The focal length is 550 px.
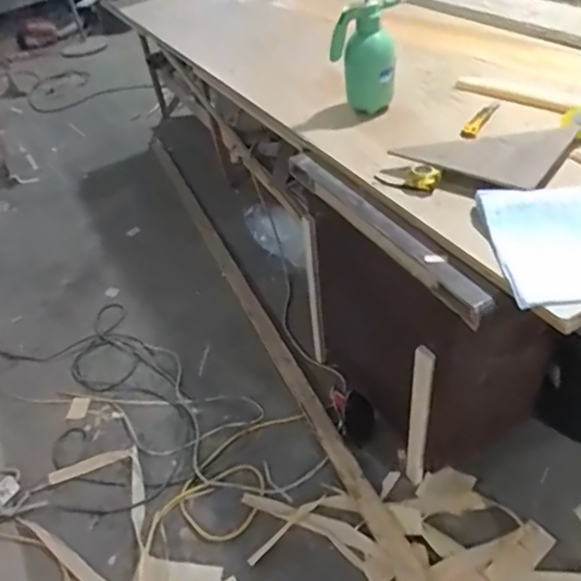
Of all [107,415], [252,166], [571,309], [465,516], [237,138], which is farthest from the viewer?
[237,138]

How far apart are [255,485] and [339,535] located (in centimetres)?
28.6

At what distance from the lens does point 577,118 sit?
134.9cm

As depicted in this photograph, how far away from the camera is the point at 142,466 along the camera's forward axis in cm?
176.4

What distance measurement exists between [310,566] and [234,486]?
323 mm

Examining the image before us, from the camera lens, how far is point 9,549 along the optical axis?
64.23 inches

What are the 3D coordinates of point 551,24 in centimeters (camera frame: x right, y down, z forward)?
(87.3, -89.4, 184.7)

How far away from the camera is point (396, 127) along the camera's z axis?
146.5 cm

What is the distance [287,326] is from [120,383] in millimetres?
733

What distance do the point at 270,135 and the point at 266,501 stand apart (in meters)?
1.420

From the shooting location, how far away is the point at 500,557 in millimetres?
1407

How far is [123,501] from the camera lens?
1.697m

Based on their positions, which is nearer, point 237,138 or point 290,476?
point 290,476

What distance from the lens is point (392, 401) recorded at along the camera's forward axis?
1.937m

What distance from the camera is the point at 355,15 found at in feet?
4.616

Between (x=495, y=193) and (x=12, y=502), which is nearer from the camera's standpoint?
(x=495, y=193)

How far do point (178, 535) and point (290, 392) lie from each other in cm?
55.1

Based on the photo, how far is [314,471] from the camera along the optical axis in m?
1.619

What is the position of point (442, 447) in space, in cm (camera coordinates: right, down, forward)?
(41.7, 43.1, 154.9)

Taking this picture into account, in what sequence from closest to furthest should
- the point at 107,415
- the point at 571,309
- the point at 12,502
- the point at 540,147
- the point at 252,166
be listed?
the point at 571,309 < the point at 540,147 < the point at 12,502 < the point at 107,415 < the point at 252,166

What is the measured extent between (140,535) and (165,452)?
0.267m

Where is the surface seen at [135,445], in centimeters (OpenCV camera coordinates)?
(-51.6, 51.4, 182.5)
